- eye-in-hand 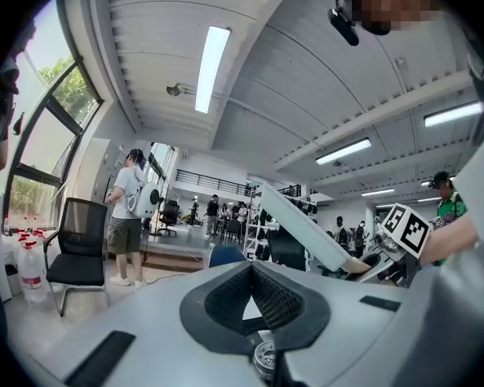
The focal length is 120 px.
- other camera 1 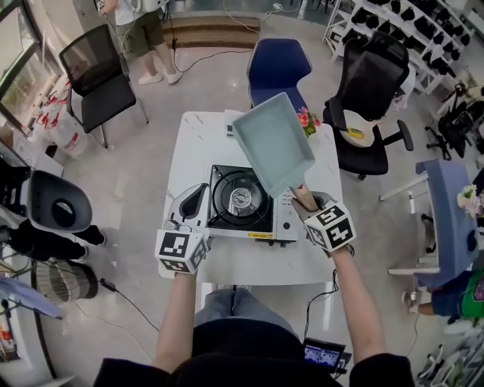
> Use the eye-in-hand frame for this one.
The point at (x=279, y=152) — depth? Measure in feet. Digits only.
10.0
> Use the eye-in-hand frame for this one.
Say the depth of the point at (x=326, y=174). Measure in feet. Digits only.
11.5
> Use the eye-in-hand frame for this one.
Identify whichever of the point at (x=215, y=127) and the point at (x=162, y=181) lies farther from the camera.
point at (x=162, y=181)
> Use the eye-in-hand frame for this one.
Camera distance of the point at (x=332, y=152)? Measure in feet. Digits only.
6.6
